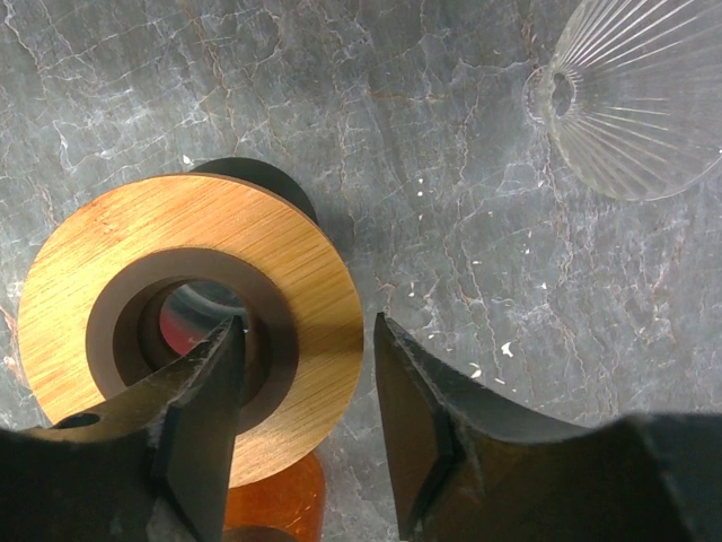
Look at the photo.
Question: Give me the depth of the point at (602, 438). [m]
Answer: 0.040 m

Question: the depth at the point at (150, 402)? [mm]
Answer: 80 mm

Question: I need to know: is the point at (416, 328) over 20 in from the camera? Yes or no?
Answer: No

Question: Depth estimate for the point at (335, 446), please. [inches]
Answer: 12.7 in

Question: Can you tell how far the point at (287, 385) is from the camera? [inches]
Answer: 5.7 in

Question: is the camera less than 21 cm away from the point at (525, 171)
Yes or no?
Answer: No

